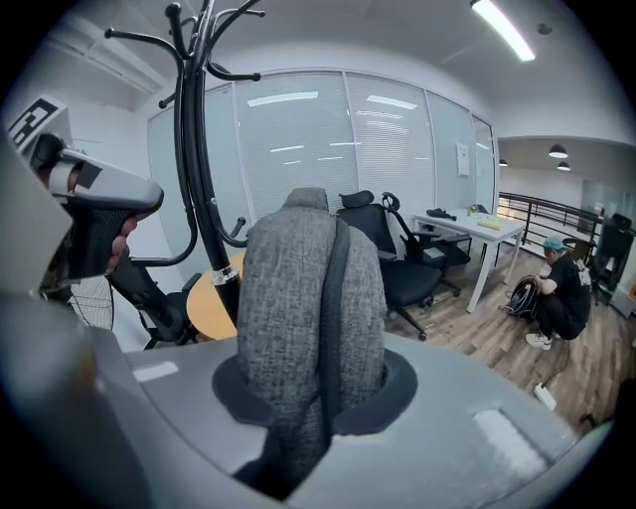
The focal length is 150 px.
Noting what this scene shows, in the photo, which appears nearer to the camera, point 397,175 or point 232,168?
point 232,168

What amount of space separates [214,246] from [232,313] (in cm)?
12.6

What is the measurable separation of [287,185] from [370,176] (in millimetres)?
786

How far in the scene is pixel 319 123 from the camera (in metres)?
1.097

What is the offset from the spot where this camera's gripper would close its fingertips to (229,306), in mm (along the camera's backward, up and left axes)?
(-128, -47, 153)

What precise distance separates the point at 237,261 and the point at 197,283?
0.985 feet

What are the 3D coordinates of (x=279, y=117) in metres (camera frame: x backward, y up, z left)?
(-1.029, 1.150, 0.340)

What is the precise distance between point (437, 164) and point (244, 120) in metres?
2.115

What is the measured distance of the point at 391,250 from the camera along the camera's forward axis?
123.9 cm

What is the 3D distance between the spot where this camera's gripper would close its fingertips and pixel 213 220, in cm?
20.1

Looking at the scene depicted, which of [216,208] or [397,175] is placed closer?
[216,208]

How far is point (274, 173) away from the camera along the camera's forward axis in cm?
119.2

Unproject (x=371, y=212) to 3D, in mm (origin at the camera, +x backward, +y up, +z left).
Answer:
(-1260, 336, -459)

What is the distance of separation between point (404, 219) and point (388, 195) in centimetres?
49.0

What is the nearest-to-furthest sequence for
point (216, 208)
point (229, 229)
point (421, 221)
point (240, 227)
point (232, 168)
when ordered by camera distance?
1. point (216, 208)
2. point (240, 227)
3. point (232, 168)
4. point (229, 229)
5. point (421, 221)

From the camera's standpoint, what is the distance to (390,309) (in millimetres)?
1138

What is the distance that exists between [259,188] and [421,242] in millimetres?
1462

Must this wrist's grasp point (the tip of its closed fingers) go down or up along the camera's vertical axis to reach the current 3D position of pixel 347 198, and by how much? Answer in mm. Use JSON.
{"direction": "up", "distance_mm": 493}

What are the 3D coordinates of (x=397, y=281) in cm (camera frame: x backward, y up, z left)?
(-93.4, -21.3, -52.5)

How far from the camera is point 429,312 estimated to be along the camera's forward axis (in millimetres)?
1106

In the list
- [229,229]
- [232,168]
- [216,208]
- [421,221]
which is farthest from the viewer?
[421,221]

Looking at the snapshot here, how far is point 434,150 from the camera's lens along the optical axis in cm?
131.4

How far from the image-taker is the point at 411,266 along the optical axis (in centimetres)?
107.6

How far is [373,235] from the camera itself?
1212mm

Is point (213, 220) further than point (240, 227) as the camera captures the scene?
No

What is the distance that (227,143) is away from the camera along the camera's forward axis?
1.024 metres

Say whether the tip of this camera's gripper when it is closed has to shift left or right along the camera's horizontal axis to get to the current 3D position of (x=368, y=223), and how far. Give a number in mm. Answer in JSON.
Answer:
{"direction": "right", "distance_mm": 423}
